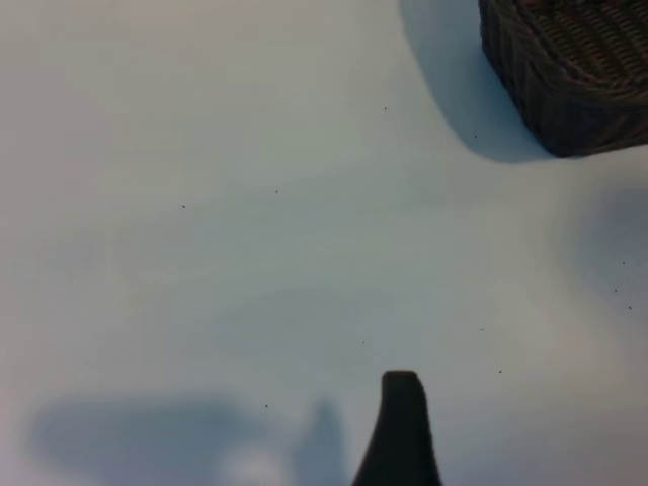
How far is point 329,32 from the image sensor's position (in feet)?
1.226

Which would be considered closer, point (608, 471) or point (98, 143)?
point (608, 471)

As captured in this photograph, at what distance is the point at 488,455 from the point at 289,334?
107 mm

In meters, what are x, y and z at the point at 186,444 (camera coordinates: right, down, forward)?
(-0.065, 0.098, 0.239)

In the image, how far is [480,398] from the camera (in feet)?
0.810

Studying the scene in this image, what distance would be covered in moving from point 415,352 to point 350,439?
0.051 meters

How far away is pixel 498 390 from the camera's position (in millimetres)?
249

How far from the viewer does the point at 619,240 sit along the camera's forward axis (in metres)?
0.288

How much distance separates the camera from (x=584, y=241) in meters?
0.288

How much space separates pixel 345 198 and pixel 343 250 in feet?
0.111

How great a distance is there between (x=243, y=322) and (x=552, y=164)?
20.2 cm

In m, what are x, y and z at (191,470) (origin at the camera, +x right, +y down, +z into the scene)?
(-0.061, 0.107, 0.234)

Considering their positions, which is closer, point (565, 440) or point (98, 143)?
point (565, 440)

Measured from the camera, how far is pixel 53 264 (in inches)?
11.22

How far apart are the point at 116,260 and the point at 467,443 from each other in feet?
0.658

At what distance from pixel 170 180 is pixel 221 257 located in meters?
0.062

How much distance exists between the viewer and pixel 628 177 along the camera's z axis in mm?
309

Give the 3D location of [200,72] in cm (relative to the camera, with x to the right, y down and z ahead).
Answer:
(-8.8, -10.7, 35.6)

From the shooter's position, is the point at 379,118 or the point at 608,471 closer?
the point at 608,471

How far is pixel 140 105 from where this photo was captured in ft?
1.119

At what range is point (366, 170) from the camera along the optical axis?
1.027 ft
